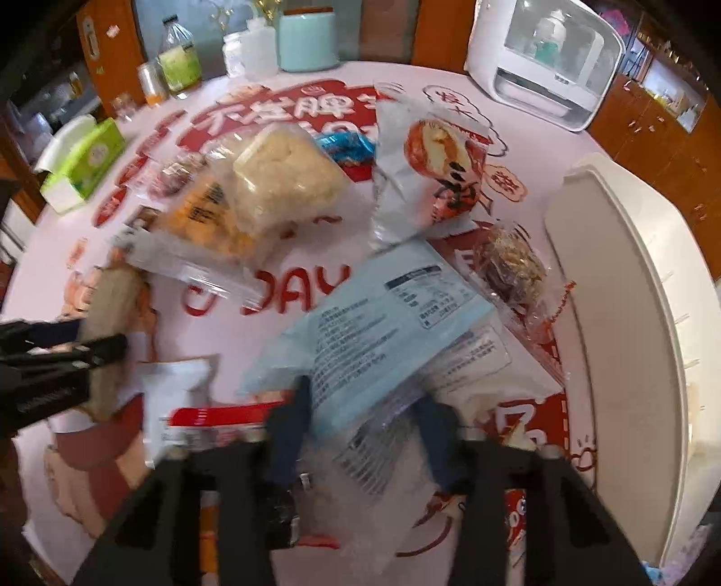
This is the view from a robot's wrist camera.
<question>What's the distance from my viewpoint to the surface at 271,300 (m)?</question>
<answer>Roughly 0.16 m from the viewpoint.</answer>
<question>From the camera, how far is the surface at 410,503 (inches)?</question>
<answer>About 5 in from the camera.</answer>
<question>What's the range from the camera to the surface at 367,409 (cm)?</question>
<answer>10 cm from the camera.</answer>
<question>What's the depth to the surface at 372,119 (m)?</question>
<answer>0.26 m, roughly.</answer>
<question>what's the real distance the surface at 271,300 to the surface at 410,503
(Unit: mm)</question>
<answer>My estimate is 144 mm.</answer>
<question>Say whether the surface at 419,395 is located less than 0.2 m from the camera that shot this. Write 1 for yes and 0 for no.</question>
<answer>1</answer>
